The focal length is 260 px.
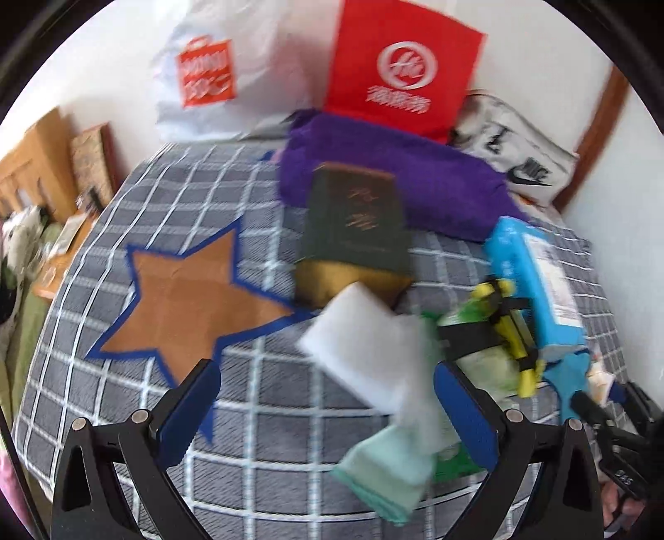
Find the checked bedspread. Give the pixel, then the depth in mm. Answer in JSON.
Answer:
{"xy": [248, 416], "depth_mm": 148}

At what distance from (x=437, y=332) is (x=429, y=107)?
1.263 feet

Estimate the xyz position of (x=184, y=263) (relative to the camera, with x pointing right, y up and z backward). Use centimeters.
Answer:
(-12.9, 2.3, -20.2)

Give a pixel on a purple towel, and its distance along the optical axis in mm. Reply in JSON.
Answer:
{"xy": [443, 183], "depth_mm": 336}

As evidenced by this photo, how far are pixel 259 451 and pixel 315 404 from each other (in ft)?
0.164

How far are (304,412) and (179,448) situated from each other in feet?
0.330

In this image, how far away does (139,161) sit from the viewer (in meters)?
0.476

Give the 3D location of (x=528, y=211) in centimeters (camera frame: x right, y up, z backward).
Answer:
(40.6, 15.6, -38.0)

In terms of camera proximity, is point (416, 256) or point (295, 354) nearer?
point (295, 354)

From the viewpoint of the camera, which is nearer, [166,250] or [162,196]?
[166,250]

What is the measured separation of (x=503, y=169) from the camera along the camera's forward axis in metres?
0.370

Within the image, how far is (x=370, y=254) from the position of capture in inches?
6.22

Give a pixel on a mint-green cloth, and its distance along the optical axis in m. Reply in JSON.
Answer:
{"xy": [386, 470], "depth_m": 0.129}

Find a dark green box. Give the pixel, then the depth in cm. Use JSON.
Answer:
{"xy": [355, 220], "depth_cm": 17.2}

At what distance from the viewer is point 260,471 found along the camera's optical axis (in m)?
0.130

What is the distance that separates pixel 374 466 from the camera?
0.425ft

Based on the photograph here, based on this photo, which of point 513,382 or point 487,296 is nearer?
point 513,382

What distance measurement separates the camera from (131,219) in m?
0.219

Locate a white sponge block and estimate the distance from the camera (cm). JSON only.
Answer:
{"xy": [365, 341], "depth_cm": 15.2}

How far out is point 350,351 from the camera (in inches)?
5.82

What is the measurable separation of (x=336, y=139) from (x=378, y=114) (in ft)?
0.302

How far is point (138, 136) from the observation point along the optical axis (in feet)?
1.371
